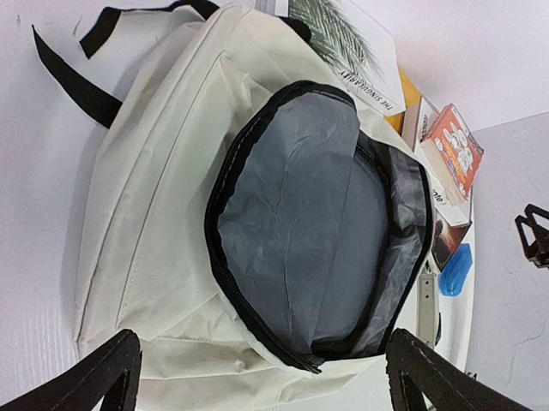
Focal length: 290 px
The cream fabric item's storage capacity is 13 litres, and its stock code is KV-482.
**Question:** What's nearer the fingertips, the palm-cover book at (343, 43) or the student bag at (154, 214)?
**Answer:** the student bag

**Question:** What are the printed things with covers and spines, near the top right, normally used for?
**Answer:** reading

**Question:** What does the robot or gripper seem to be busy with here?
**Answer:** handling an open bag

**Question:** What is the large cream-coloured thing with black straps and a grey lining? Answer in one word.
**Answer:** backpack

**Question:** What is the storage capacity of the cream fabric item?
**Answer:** 13 litres

